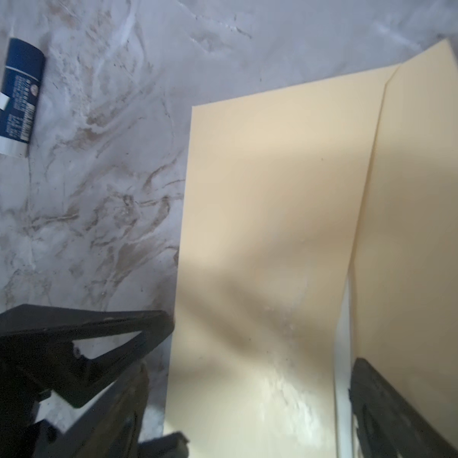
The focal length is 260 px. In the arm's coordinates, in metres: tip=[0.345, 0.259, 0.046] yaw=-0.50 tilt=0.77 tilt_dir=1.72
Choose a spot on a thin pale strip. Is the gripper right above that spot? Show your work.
Thin pale strip: pixel (341, 372)
Where the gripper would land: (279, 348)
Gap right in the image: about 0.027 m
Gap up in the image: about -0.006 m
Image right, in the arm's axes = (cos(yaw), sin(yaw)) = (cos(-0.50), sin(-0.50)) = (0.878, -0.479)
Image up, in the arm's axes = (-sin(yaw), cos(yaw)) = (0.479, 0.878)
Move = gap right * image right + gap up * image up = 0.027 * (0.878, -0.479) + (-0.006) * (0.479, 0.878) = (0.021, -0.018) m
Target = tip + move = (0.345, 0.259) + (0.021, -0.018) = (0.366, 0.241) m
Distance to move = sqrt(0.021^2 + (-0.018)^2) = 0.028 m
Lined up (within 0.02 m)? 0.028 >= 0.02, so no
